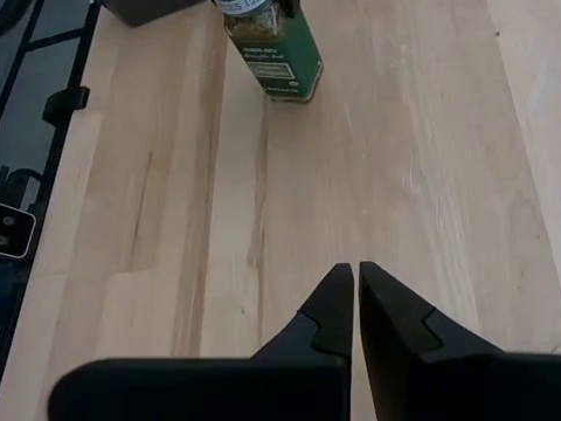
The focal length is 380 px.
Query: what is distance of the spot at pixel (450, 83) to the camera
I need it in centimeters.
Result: Its depth is about 27.3 cm.
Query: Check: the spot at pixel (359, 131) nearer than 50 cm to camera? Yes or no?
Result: Yes.
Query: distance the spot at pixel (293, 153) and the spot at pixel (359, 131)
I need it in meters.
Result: I get 0.055 m.
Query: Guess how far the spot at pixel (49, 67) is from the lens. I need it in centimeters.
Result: 207.9 cm or so.
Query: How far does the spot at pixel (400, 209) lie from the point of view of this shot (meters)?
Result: Its depth is about 0.254 m.
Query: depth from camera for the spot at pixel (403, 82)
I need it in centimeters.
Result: Depth: 28.9 cm.
